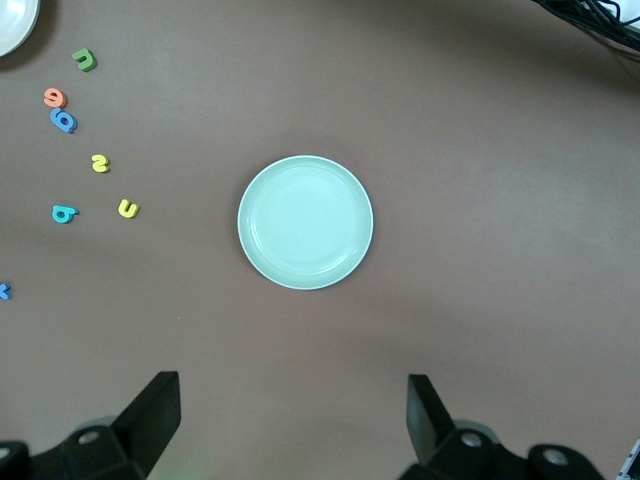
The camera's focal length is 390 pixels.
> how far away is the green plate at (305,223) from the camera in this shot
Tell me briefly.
The green plate at (305,223) sits about 589 millimeters away.
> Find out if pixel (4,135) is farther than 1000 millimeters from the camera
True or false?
False
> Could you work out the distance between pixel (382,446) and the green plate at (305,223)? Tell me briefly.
It comes to 409 millimeters.
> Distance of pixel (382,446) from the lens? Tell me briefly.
Around 663 millimeters.
